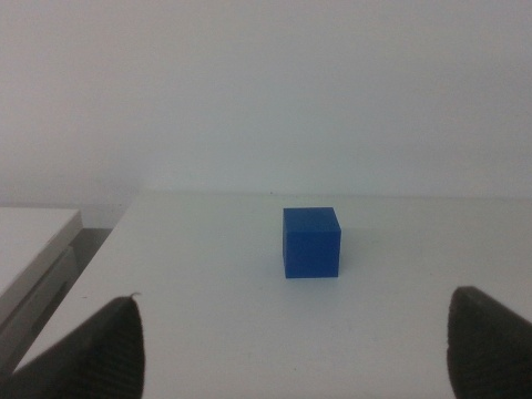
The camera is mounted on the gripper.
Question: Along the direction of approach, how far does the blue cube at [311, 241] lie ahead of the tips?
Answer: 30.0 centimeters.

Question: Horizontally speaking, is the blue cube at [311, 241] right of the tool tip?
Answer: Yes.

